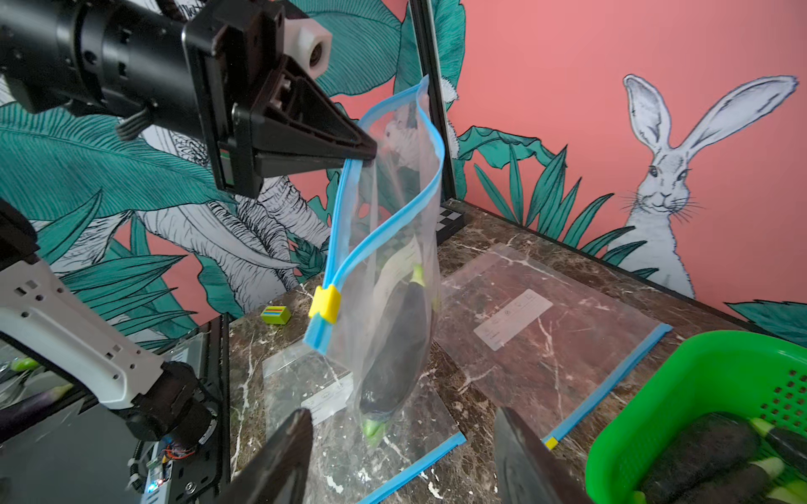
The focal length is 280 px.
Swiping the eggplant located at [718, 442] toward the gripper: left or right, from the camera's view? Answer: left
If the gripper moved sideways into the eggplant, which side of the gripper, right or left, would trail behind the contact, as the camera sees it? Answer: left
